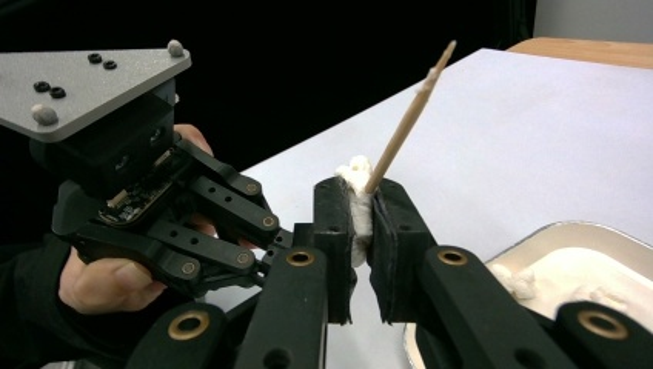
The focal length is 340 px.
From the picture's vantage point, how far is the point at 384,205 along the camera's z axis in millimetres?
88

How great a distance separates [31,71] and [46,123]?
0.03m

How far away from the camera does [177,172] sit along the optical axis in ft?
0.55

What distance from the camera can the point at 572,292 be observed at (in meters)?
0.20

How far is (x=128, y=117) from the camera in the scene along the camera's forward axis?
13.3cm

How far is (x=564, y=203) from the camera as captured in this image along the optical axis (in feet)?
0.83

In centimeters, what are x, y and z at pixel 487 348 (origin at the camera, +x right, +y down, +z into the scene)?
(2.3, 2.3, 4.7)

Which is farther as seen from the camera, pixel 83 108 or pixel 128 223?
pixel 128 223

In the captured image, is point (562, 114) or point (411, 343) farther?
point (562, 114)

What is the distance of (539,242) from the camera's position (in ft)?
0.73

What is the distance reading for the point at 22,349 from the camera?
21.9cm

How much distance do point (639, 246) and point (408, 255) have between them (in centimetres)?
20.1

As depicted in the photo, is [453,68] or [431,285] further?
[453,68]

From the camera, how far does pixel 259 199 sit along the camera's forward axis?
17.8 centimetres

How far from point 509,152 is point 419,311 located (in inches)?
11.77

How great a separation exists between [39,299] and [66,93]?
0.15m

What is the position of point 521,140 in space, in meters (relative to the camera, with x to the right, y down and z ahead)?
(0.194, -0.043, 0.331)

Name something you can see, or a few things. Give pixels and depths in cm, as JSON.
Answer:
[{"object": "white fluffy wad", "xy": [356, 191], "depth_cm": 10.2}]
